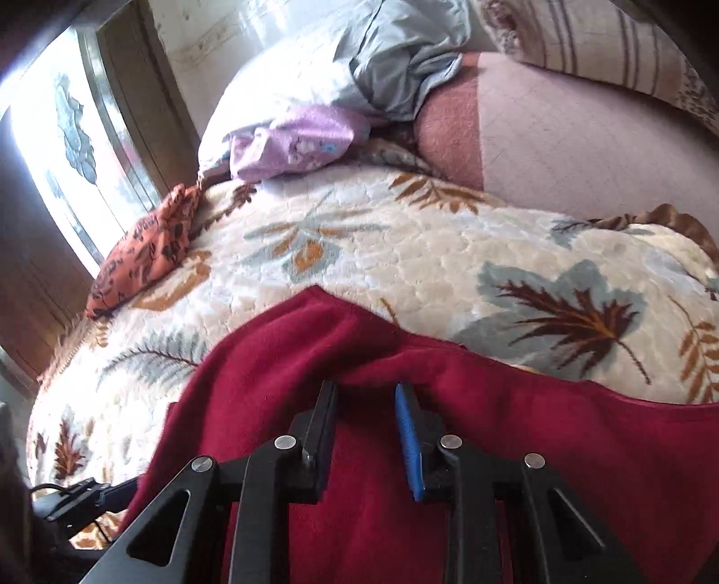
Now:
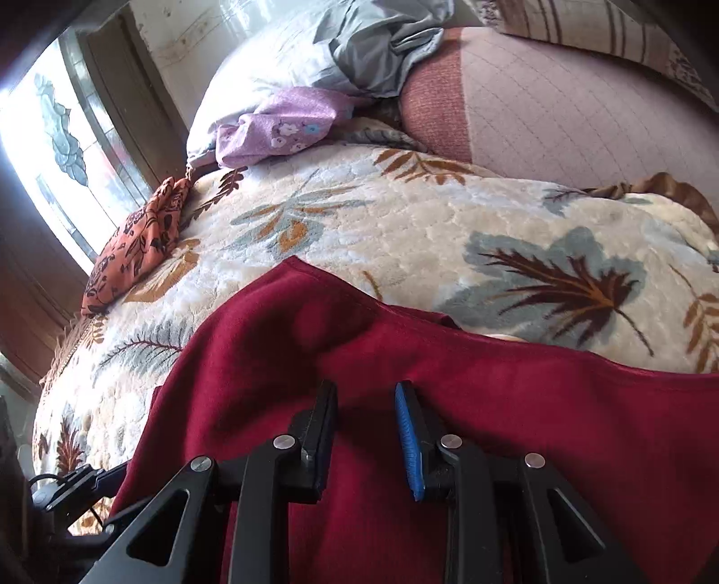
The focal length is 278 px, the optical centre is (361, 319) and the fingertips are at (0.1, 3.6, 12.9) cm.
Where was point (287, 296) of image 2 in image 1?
[308, 323]
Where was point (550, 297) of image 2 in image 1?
[556, 329]
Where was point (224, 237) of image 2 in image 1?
[236, 251]
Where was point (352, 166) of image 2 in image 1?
[367, 189]
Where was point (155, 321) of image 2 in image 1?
[164, 332]
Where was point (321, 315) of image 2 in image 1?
[340, 340]
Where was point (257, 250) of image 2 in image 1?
[272, 268]
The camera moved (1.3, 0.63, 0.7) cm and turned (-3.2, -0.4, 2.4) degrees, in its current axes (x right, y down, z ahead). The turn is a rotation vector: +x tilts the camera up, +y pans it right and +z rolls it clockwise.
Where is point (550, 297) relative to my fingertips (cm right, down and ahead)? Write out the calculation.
Same point in image 1: (556, 329)
Lens distortion: too large to triangulate
Depth by eye ~ 14.4 cm
Right of the camera ~ 11.8 cm
Down from the camera ~ -1.4 cm
Offset = (right, down, depth) - fingertips = (11.8, -1.4, 14.4) - (0.1, 3.6, 12.9) = (11.7, -5.0, 1.5) cm
Would closing now pinch that exact spot? no
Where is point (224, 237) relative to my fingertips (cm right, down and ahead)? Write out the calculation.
Same point in image 1: (236, 251)
Lens distortion: too large to triangulate
Depth by eye ~ 29.3 cm
Right of the camera ~ -16.4 cm
Down from the camera ~ -9.9 cm
Offset = (right, down, depth) - fingertips = (-16.4, -9.9, 29.3) - (0.1, 3.6, 12.9) = (-16.5, -13.5, 16.4) cm
Would closing now pinch that exact spot? no
